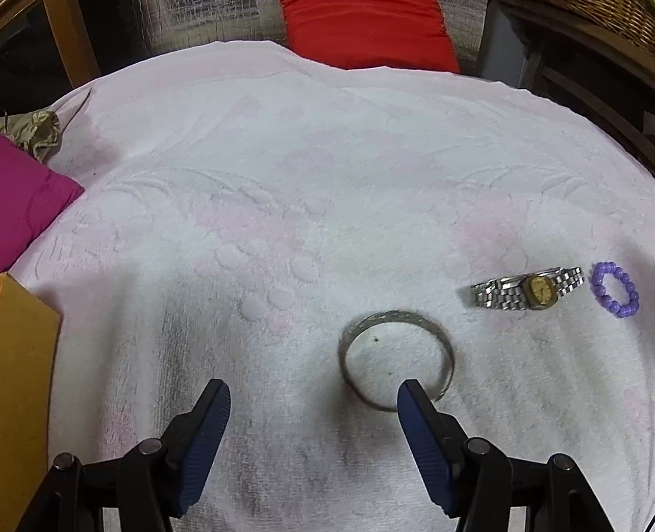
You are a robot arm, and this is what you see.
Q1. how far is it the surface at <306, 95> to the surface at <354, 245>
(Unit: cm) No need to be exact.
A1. 25 cm

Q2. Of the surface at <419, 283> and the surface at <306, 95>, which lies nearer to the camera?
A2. The surface at <419, 283>

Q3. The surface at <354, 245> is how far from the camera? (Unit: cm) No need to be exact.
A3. 20 cm

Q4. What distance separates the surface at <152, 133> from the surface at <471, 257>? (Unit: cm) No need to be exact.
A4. 42 cm

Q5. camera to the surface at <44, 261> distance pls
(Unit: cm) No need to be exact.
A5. 22 cm

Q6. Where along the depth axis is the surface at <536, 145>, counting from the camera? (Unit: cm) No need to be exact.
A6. 31 cm

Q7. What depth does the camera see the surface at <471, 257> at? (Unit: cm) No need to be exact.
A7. 20 cm

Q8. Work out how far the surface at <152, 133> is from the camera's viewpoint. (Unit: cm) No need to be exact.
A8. 36 cm

